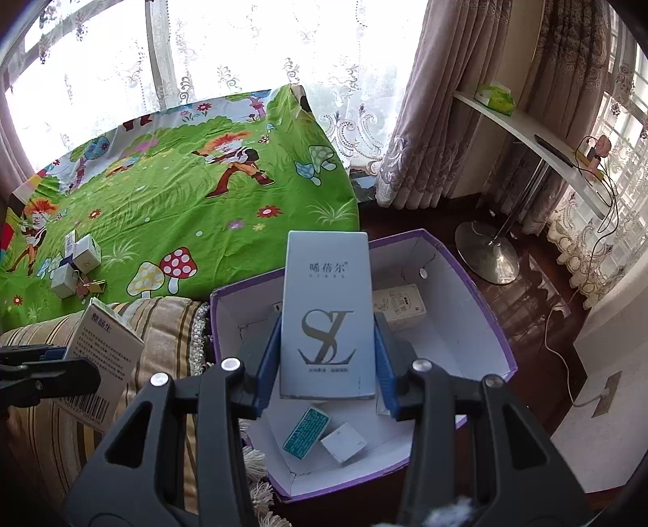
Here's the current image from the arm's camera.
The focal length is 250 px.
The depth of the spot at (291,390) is 0.090 m.
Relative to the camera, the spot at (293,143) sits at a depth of 0.435 m.
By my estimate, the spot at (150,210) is 0.350 m from the camera.
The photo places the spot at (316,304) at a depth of 0.107 m.
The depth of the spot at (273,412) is 0.272 m.
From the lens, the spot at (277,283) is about 0.300 m away.
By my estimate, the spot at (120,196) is 0.379 m from the camera.
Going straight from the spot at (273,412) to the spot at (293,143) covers 0.446 m.
